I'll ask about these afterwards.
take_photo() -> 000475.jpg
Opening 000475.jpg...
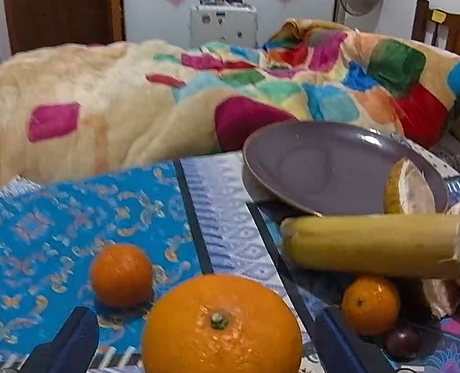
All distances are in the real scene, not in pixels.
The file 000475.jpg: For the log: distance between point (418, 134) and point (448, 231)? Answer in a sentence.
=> In the real scene, point (418, 134) and point (448, 231) are separated by 0.575 meters, point to point.
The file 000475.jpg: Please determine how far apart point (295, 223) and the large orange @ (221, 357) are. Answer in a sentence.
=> distance from point (295, 223) to the large orange @ (221, 357) is roughly 0.111 meters
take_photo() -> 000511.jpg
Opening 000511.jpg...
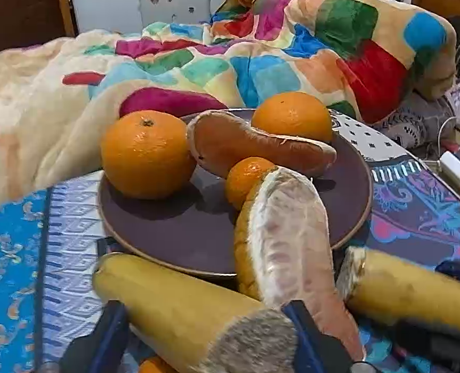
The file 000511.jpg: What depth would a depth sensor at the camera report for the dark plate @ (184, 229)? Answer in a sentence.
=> The image puts the dark plate @ (184, 229) at a depth of 0.205 meters.
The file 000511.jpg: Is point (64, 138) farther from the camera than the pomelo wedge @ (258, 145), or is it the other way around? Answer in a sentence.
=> Given point (64, 138) and the pomelo wedge @ (258, 145), the farther one from the lens is point (64, 138).
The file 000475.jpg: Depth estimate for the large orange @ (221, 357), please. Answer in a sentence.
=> The distance between the lens and the large orange @ (221, 357) is 0.098 meters.
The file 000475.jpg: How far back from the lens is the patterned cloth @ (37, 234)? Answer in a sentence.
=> The camera sees the patterned cloth @ (37, 234) at a depth of 0.219 meters.
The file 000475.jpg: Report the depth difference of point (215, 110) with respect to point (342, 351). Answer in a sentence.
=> The extra depth of point (215, 110) over point (342, 351) is 0.395 meters.
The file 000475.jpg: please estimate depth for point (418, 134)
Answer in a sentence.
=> In camera coordinates, point (418, 134) has a depth of 0.601 meters.
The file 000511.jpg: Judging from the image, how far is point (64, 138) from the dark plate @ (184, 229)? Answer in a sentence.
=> From point (64, 138) to the dark plate @ (184, 229) it is 0.314 meters.
